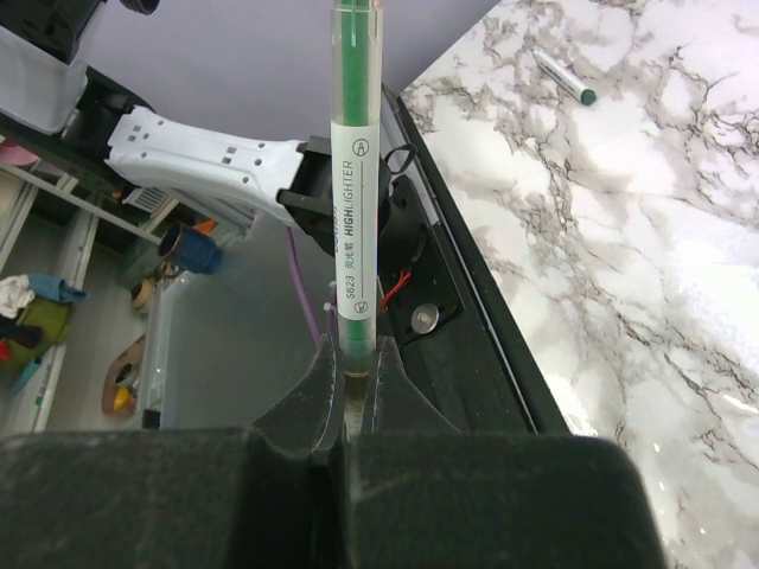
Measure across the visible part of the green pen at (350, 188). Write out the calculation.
Real size ≈ 1.0 cm
Opposite edges: (332, 188), (378, 188)
Size in pixels = 378 − 332 = 46 px
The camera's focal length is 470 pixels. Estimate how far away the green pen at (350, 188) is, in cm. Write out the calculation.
Distance from the camera = focal length × real size ÷ size in pixels = 470 × 1.0 ÷ 46 = 10.2 cm
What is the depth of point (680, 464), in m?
0.265
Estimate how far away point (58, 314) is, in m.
1.813
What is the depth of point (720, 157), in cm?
31.8
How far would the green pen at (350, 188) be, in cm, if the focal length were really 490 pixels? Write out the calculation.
Distance from the camera = focal length × real size ÷ size in pixels = 490 × 1.0 ÷ 46 = 10.7 cm
